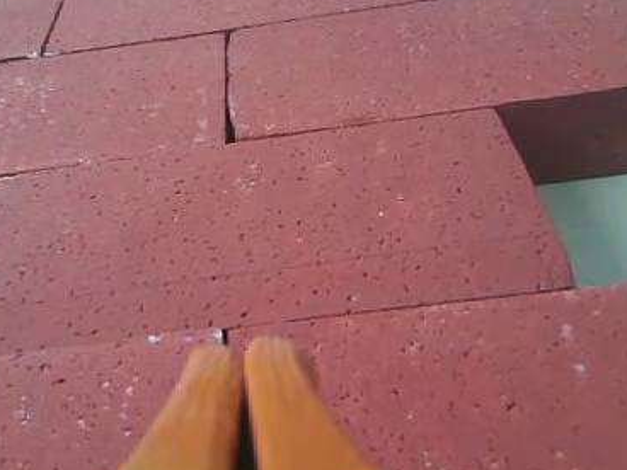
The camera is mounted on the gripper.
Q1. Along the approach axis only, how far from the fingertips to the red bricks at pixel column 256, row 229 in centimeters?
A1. 21.4

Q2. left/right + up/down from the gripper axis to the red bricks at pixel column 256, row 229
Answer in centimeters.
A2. 0.5 right / 6.6 down

